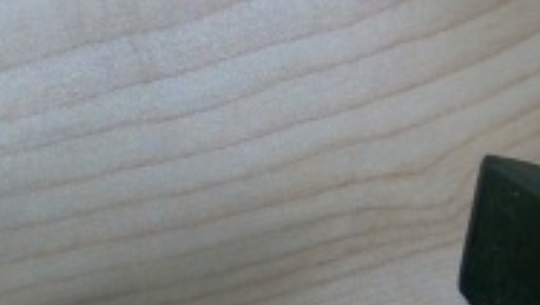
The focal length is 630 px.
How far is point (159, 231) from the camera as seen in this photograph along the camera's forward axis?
5.07 inches

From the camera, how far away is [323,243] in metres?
0.14

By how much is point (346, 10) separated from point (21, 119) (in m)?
0.08

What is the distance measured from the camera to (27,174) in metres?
0.12

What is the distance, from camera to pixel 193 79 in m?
0.14

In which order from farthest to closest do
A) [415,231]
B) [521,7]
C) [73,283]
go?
[521,7] > [415,231] > [73,283]

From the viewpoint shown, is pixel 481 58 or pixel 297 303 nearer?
pixel 297 303

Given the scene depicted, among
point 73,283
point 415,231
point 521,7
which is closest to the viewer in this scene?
point 73,283

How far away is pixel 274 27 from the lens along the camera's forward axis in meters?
0.15

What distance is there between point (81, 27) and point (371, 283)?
0.279 ft

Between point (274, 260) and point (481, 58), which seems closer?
point (274, 260)

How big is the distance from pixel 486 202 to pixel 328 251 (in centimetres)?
4.2

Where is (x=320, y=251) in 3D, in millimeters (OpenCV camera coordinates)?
(10, 22, 136)

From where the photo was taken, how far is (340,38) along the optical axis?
0.499 ft

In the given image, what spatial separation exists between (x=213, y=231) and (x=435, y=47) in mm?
70

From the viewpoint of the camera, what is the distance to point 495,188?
101 millimetres

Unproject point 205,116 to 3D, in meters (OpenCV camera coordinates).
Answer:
(-0.015, -0.008, 0.139)

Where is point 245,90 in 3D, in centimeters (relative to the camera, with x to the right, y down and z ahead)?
(-0.6, -1.4, 14.3)

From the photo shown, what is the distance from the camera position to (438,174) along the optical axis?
0.487 feet

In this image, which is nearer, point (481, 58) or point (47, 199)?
point (47, 199)

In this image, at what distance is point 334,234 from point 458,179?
3.3cm

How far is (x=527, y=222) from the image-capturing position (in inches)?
3.72
